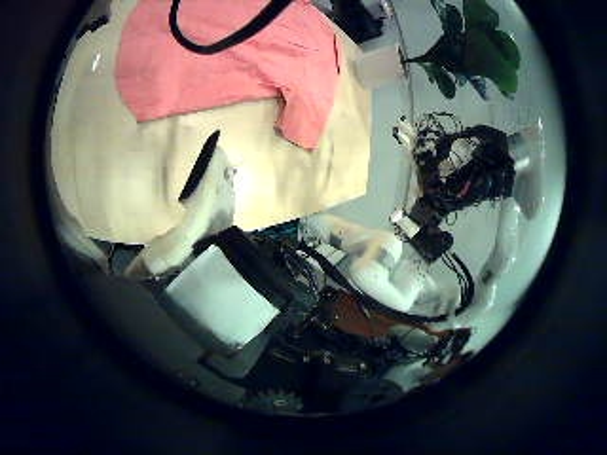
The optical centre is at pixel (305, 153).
Where along the depth axis is the shirt at (x=228, y=67), counting from the camera in millimeters?
242 millimeters

I want to know how far the spot at (x=363, y=55) is from the camera. Measure in millimeters.
545 millimeters

Using depth, how far is the spot at (x=300, y=163) from the shirt at (x=228, y=67) in millimeters?
298 millimeters

Say how far the spot at (x=363, y=55) is from the spot at (x=302, y=82). Measure in millimeters.
393 millimeters

At what distance from the camera does the spot at (x=203, y=69) appear in millimeters?
211 millimeters

please estimate depth for the spot at (x=251, y=165)
Measure in millimeters.
308 millimeters

